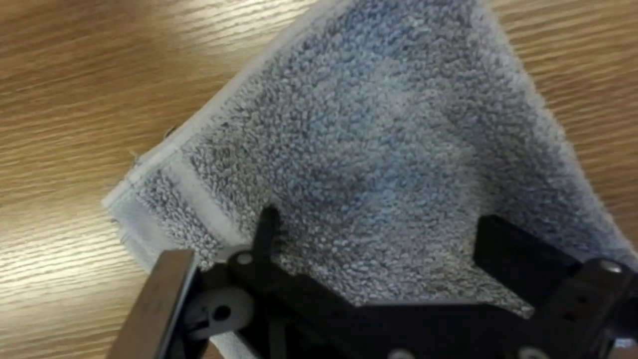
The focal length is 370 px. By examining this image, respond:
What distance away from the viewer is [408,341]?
0.073 metres

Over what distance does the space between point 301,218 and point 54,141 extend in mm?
119

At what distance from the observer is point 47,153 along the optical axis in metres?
0.169

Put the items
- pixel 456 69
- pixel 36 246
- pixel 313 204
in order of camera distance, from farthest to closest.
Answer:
pixel 36 246 → pixel 313 204 → pixel 456 69

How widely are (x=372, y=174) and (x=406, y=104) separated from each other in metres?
0.031

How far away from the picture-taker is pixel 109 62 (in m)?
0.156

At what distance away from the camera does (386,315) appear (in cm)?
8.7

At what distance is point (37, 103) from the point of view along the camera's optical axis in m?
0.165

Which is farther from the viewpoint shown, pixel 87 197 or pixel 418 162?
pixel 87 197

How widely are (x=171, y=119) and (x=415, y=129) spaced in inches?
4.06

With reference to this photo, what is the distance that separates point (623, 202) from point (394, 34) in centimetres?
10.8

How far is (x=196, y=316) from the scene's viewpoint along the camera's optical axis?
10.8 cm

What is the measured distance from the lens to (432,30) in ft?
0.436

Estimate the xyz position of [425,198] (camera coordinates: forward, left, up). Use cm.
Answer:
(15.1, -4.3, -0.7)

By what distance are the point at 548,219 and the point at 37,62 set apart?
0.225 metres

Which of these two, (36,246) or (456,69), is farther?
(36,246)

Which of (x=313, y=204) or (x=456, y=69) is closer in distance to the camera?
(x=456, y=69)

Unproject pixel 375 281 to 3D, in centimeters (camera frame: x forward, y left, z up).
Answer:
(16.2, -2.4, -4.4)

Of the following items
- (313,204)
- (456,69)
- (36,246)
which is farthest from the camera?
(36,246)

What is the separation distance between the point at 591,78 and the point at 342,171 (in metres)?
0.097

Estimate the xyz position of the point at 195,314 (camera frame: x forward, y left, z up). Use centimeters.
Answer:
(10.8, 3.7, -3.9)

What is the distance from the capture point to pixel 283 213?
15.8cm

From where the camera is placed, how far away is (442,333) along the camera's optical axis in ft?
0.279
